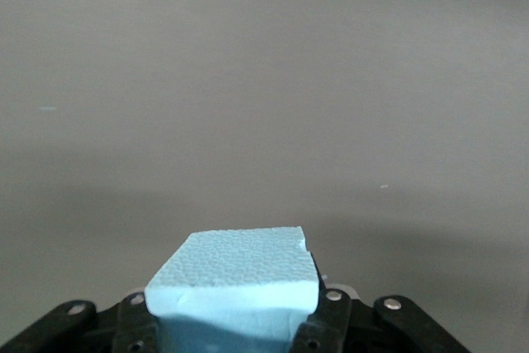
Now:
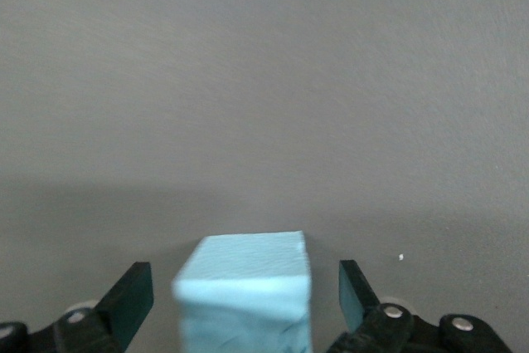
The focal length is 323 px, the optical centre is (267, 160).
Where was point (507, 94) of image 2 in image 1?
[442, 117]
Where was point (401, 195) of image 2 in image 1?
[392, 160]
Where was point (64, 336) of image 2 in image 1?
on the gripper
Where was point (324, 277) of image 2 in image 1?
[354, 196]
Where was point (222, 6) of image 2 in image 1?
[317, 68]
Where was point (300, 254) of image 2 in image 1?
moved
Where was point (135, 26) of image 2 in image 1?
[274, 75]
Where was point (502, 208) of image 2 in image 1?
[435, 167]
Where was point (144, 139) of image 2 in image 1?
[275, 130]
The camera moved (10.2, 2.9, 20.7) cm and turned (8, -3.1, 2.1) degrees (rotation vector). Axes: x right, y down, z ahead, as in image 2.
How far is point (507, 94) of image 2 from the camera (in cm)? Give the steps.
In image 1: (442, 117)
Lens distortion: small
With the camera's turn undone = (442, 117) rotated by (-8, 3.1, -2.1) degrees = (462, 155)
Disparity in y = 155 - 94 = 61 px
Pixels from centre = 155 - 160 = -5 px
Depth = (focal length * move down - pixels from centre * move ahead) / disparity = (323 * 2.9 - (-5) * 20.7) / 61 = (936.7 - (-103.5)) / 61 = 1040.2 / 61 = 17.1 cm
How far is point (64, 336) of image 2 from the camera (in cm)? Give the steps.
In image 1: it moves with the camera, so can't triangulate
Depth ~ 9.4 cm
